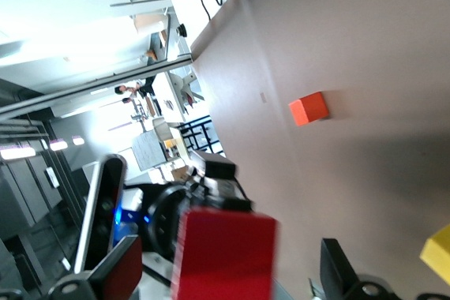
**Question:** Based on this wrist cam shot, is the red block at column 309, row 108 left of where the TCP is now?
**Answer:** Nope

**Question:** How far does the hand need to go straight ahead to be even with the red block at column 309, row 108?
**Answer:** The red block at column 309, row 108: 41.9 centimeters.

